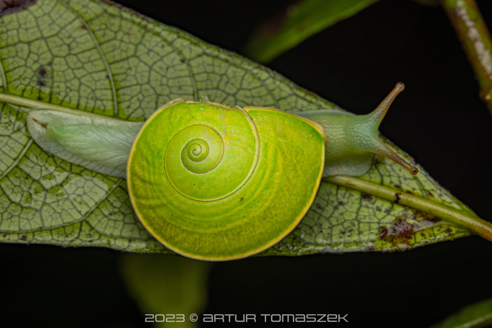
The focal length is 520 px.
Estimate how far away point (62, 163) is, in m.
0.09
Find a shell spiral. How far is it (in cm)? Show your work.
Pixel: (223, 176)
Endpoints: (128, 187), (322, 167)
Apparent size = √((322 − 128)² + (187 − 167)²) = 195 px
True size ≈ 3.0 cm
Depth = focal length × true size / apparent size = 520 × 3.0 / 195 = 8.0 cm
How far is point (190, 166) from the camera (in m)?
0.08
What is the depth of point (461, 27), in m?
0.08
